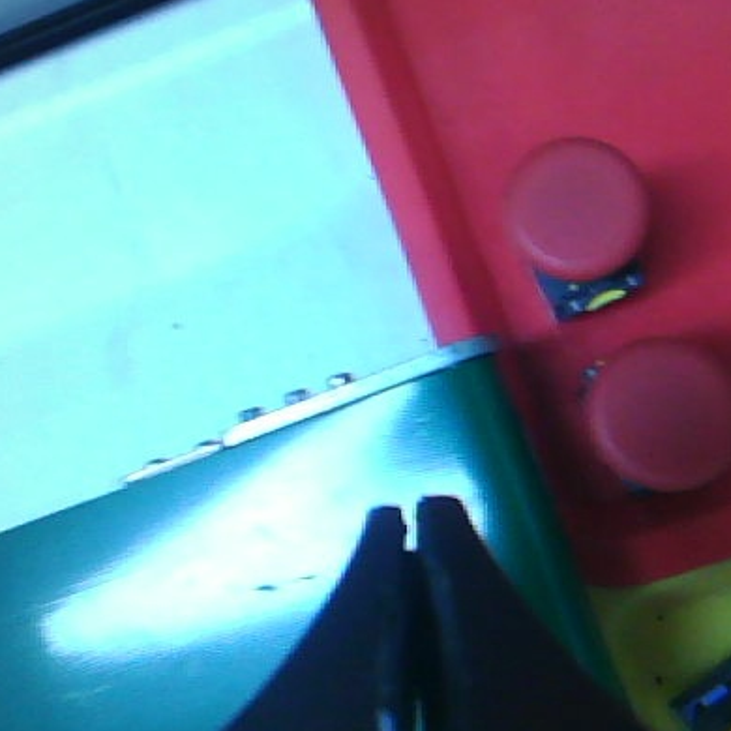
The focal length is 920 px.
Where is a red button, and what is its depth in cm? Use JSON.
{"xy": [576, 193], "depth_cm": 24.0}
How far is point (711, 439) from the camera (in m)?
0.23
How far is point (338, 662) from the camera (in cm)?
7.8
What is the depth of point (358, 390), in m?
0.25
